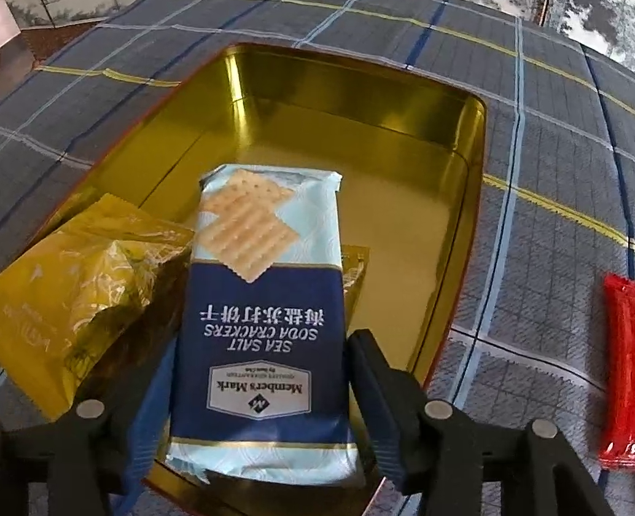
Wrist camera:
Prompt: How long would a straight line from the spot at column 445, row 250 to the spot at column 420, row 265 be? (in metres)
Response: approx 0.018 metres

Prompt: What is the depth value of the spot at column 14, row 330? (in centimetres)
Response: It's 11.2 centimetres away.

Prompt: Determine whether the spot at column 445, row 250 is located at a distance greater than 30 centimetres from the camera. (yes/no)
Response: no

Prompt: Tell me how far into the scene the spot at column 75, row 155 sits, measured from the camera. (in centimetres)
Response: Maybe 24.0 centimetres.

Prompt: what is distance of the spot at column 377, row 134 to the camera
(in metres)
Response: Approximately 0.241 metres.

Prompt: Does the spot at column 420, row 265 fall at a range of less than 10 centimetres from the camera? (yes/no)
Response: no

